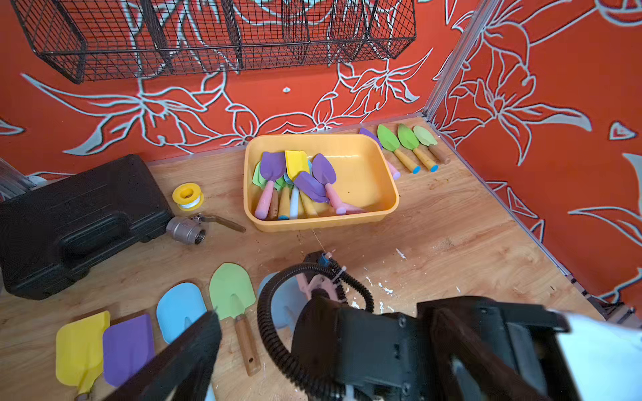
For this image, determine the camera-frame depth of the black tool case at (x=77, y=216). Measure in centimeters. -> 41.0 cm
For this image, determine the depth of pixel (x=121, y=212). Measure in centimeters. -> 42.5 cm
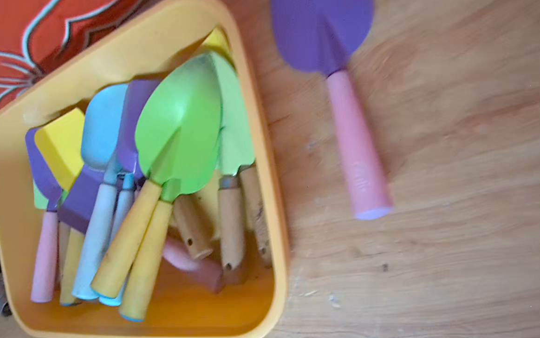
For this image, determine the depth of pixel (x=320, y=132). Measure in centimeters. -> 27.4 cm
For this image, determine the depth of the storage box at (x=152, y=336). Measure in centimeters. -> 24.3 cm
